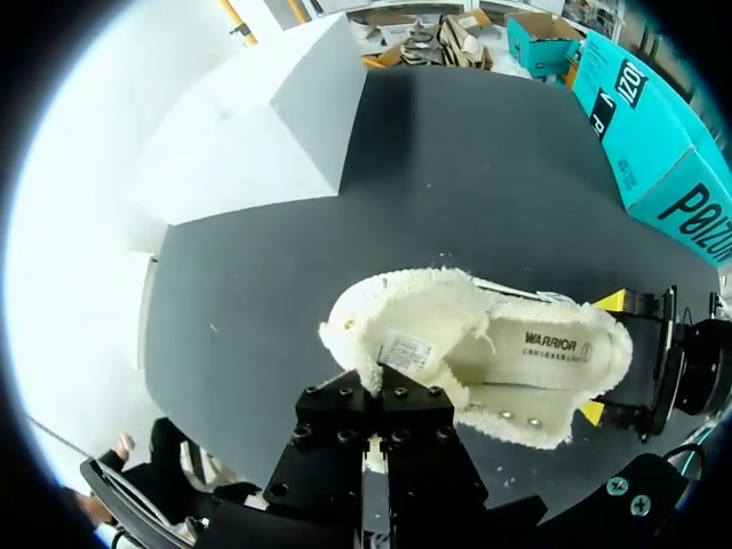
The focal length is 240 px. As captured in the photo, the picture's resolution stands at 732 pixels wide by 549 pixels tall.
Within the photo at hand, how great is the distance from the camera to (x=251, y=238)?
279 mm

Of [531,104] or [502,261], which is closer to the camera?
[502,261]

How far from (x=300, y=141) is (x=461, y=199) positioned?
16.3 cm

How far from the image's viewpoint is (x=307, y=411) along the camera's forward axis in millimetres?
74

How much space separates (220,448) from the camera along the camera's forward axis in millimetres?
229

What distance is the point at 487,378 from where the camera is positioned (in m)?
0.162

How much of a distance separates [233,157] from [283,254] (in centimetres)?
12.2

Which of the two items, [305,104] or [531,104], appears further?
[531,104]

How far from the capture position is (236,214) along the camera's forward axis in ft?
0.977

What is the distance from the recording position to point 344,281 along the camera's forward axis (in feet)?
0.765

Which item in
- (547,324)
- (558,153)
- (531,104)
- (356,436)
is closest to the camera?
(356,436)

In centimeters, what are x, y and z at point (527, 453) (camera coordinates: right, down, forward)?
(14.8, 16.4, 15.0)

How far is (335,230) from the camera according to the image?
0.249 meters

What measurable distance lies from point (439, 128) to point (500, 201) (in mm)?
124

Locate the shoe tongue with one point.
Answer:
(404, 349)

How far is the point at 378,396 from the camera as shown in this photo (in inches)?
3.59

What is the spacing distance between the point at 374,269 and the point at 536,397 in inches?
7.21

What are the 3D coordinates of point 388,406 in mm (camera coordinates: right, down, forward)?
(5, 43, 76)
